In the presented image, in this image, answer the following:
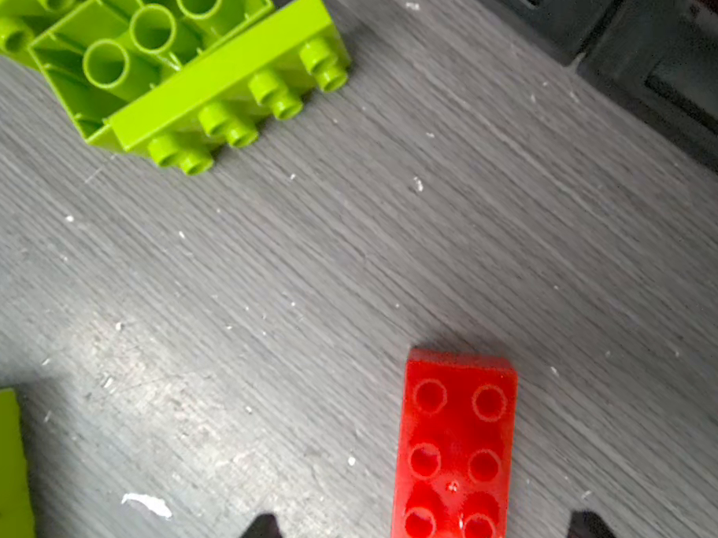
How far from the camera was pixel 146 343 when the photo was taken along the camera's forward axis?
0.599 ft

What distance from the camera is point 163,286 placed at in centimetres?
18.1

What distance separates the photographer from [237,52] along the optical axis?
0.140 meters

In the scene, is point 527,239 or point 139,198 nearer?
point 527,239

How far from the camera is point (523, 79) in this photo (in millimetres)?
156

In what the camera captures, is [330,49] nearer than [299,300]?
Yes

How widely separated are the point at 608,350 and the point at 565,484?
41mm

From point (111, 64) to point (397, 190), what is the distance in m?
0.089

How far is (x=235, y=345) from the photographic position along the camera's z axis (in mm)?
177

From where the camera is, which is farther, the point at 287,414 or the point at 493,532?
the point at 287,414

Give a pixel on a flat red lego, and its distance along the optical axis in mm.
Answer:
[452,480], 146 mm

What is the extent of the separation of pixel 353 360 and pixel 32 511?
113 mm

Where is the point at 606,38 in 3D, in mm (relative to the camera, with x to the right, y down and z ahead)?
(59, -51, 115)

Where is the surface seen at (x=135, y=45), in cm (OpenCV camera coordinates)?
(-6.0, -5.9, 15.6)

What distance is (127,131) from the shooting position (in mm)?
146

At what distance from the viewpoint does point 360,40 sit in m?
0.166

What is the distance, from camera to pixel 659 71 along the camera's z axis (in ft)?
0.372

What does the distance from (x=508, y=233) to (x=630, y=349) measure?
1.96 inches
